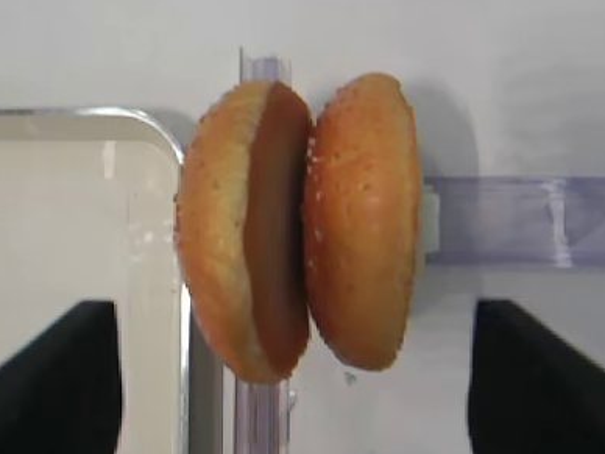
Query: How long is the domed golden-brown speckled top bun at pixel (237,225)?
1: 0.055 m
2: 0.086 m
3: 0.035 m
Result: 2: 0.086 m
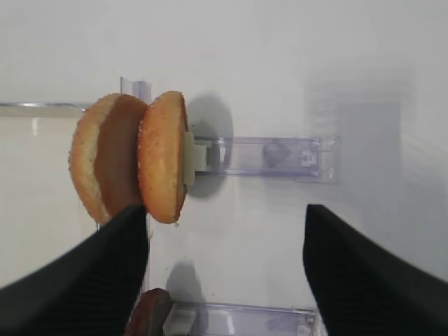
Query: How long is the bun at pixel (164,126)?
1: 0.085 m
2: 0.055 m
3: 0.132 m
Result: 1: 0.085 m
